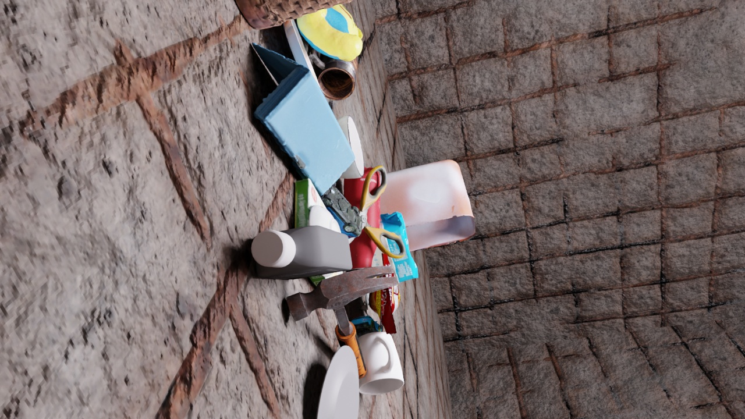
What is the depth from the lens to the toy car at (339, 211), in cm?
89.8
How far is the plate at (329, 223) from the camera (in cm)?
75.4
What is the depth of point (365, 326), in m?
0.961
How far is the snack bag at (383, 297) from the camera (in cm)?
100.7
